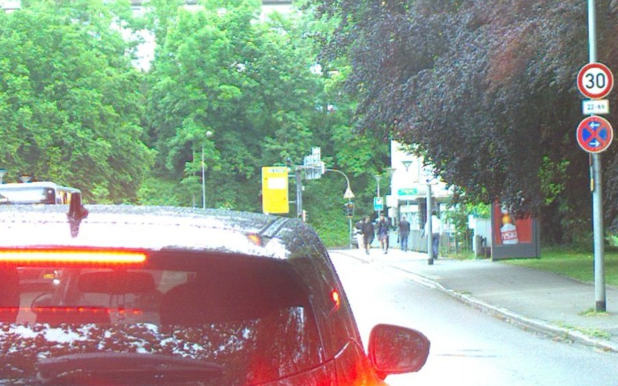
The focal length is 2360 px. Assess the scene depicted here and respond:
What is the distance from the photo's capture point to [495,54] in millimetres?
54375

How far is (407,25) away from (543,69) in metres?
8.15

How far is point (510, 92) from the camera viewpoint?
5124 centimetres

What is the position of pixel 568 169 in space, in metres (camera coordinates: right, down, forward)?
(7.74, -0.69, 70.61)

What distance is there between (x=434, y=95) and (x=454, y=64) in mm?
3161

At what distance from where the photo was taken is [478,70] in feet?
179

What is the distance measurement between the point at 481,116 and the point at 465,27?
13.0ft

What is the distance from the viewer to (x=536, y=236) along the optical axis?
2934 inches

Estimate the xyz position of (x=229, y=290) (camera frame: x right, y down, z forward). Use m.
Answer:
(-0.18, 0.22, 5.25)

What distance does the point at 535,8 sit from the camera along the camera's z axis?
47324 millimetres

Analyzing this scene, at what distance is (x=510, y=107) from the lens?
191ft

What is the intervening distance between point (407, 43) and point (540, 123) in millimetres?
3957

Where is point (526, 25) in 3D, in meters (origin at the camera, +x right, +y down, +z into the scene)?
(5.04, -3.85, 55.03)

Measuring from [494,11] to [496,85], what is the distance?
2160 millimetres

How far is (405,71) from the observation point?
5935cm

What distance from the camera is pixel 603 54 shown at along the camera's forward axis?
156 feet

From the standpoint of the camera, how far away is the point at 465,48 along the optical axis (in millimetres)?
59401
